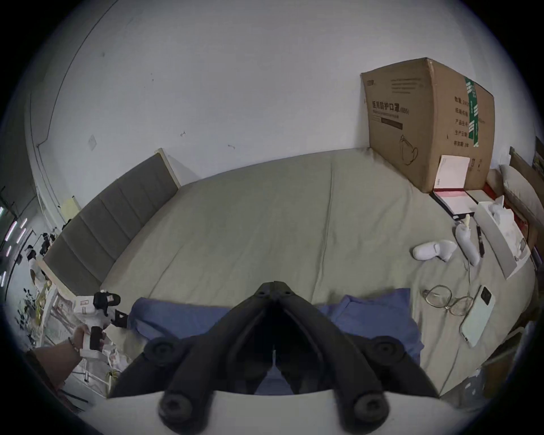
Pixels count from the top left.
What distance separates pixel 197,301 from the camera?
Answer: 0.340 m
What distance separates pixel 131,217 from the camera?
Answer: 0.752 m
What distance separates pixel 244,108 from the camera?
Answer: 0.846 m
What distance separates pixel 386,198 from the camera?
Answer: 0.461 m
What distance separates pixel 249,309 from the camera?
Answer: 0.077 m
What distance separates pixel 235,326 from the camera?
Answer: 0.062 m
